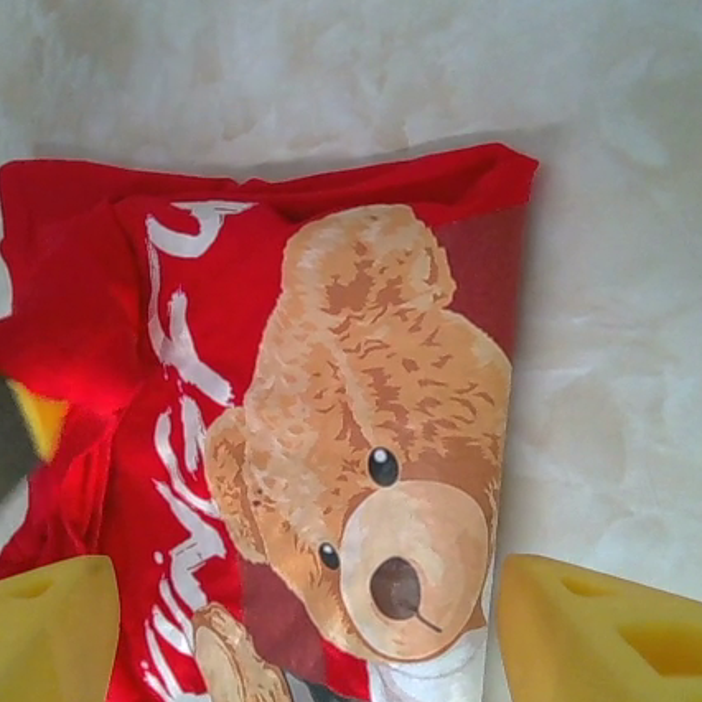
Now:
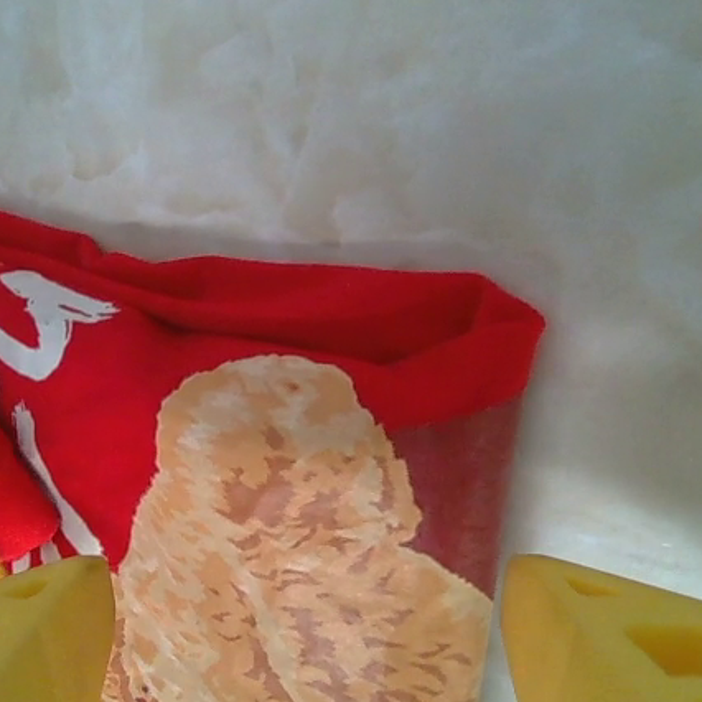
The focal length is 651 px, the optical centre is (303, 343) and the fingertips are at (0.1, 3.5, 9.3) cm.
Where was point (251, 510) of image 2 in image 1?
[344, 302]
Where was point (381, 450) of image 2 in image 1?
[430, 243]
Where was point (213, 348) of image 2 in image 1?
[321, 212]
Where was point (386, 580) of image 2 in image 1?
[433, 335]
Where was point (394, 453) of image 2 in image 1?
[438, 244]
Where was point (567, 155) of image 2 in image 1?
[550, 59]
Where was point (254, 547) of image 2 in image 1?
[346, 330]
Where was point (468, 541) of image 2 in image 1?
[488, 304]
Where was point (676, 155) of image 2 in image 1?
[615, 46]
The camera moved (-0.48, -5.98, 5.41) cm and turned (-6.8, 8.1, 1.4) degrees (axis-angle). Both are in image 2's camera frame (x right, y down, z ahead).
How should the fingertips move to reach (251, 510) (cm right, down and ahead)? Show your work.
In image 1: (344, 302)
Lens distortion: small
Corrected for the turn = (344, 302) rotated by (6.8, -8.1, -1.4) degrees = (250, 223)
Disparity in y = 223 − 510 = -287 px
Pixels from centre = 223 − 343 = -120 px
Depth = (focal length × move down − pixels from centre × move ahead) / disparity = (651 × (-5.98) − (-120) × 5.41) / (-287) = (-3892.98 − (-649.2)) / (-287) = -3243.78 / (-287) = 11.3 cm
Right of the camera = (x − centre x) × depth / focal length = (251 − 303) × 11.3 / 651 = -0.9 cm
Down from the camera = (y − centre y) × depth / focal length = (510 − 343) × 11.3 / 651 = 2.9 cm
Offset = (right, down, depth) − fingertips = (-0.9, 2.9, 11.3) − (0.1, 3.5, 9.3) = (-1.0, -0.6, 2.0) cm
Would the fingertips close on that exact spot? no
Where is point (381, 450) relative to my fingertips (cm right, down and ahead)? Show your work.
In image 1: (430, 243)
Lens distortion: small
Corrected for the turn = (430, 243) rotated by (6.8, -8.1, -1.4) degrees = (335, 162)
Disparity in y = 162 − 450 = -288 px
Pixels from centre = 162 − 343 = -181 px
Depth = (focal length × move down − pixels from centre × move ahead) / disparity = (651 × (-5.98) − (-181) × 5.41) / (-288) = (-3892.98 − (-979.21)) / (-288) = -2913.77 / (-288) = 10.1 cm
Right of the camera = (x − centre x) × depth / focal length = (381 − 303) × 10.1 / 651 = 1.2 cm
Down from the camera = (y − centre y) × depth / focal length = (450 − 343) × 10.1 / 651 = 1.7 cm
Offset = (right, down, depth) − fingertips = (1.2, 1.7, 10.1) − (0.1, 3.5, 9.3) = (1.1, -1.8, 0.8) cm
Would the fingertips close on that exact spot? maybe
